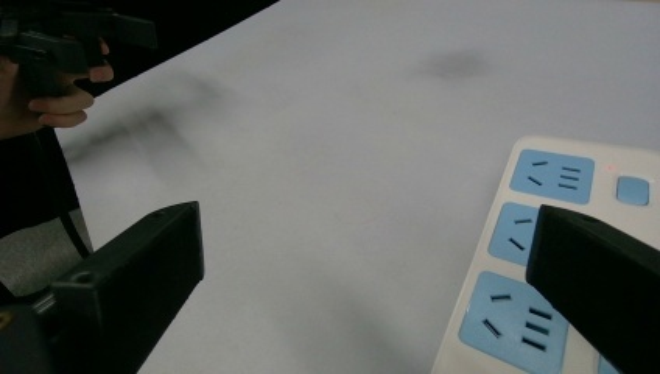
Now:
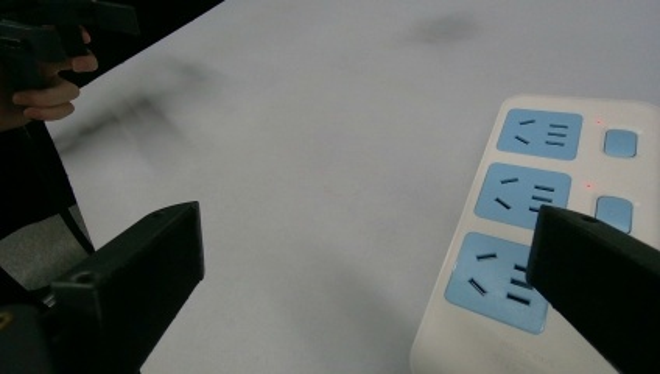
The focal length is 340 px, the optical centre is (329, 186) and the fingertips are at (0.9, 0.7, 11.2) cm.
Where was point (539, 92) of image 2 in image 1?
[549, 133]
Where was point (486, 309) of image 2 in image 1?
[501, 352]
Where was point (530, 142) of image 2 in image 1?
[542, 184]
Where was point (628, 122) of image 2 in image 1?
[639, 170]
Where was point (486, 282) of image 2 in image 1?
[500, 324]
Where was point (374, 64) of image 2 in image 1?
[385, 94]
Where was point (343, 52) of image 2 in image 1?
[355, 79]
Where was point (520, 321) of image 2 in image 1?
[536, 367]
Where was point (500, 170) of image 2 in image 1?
[514, 210]
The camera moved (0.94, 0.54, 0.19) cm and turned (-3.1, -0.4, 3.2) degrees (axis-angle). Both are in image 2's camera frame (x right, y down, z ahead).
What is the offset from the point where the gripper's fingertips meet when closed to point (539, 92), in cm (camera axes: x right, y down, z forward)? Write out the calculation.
In image 1: (549, 133)
Lens distortion: small
Corrected for the turn = (549, 133) rotated by (3.1, 0.4, -3.2) degrees = (551, 101)
Shift in x = 551 - 539 = 12 px
Pixels from centre = 551 - 329 = 222 px
Depth = (focal length * move right - pixels from centre * move ahead) / shift = (340 * 0.94 - 222 * 0.19) / 12 = (319.6 - 42.18) / 12 = 277.42 / 12 = 23.1 cm
Right of the camera: about 14.4 cm
Down from the camera: about -6.5 cm
From the fingertips = (right, down, depth) - fingertips = (14.4, -6.5, 23.1) - (0.9, 0.7, 11.2) = (13.5, -7.2, 11.9) cm
Is that point where the fingertips would close? no
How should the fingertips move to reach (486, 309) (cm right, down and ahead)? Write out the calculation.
In image 1: (501, 352)
Lens distortion: small
Corrected for the turn = (501, 352) rotated by (3.1, 0.4, -3.2) degrees = (508, 321)
Shift in x = 508 - 486 = 22 px
Pixels from centre = 508 - 329 = 179 px
Depth = (focal length * move right - pixels from centre * move ahead) / shift = (340 * 0.94 - 179 * 0.19) / 22 = (319.6 - 34.01) / 22 = 285.59 / 22 = 13.0 cm
Right of the camera = (x - centre x) * depth / focal length = (486 - 329) * 13.0 / 340 = 6.0 cm
Down from the camera = (y - centre y) * depth / focal length = (309 - 186) * 13.0 / 340 = 4.7 cm
From the fingertips = (right, down, depth) - fingertips = (6.0, 4.7, 13.0) - (0.9, 0.7, 11.2) = (5.1, 4.0, 1.8) cm
Is that point where the fingertips would close? no
